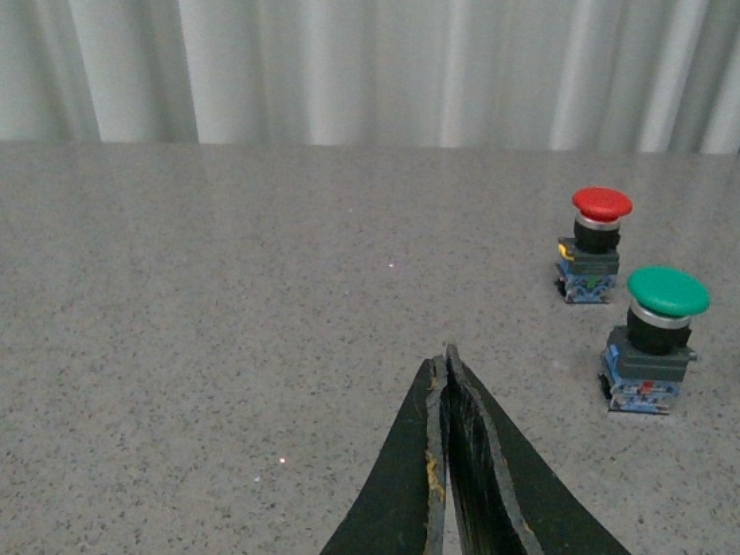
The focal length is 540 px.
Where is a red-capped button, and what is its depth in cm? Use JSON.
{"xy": [602, 204], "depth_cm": 34.8}
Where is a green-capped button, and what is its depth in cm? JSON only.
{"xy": [664, 289], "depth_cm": 26.0}
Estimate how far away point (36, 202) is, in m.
0.524
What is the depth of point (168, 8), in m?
0.616
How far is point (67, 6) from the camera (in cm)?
60.6
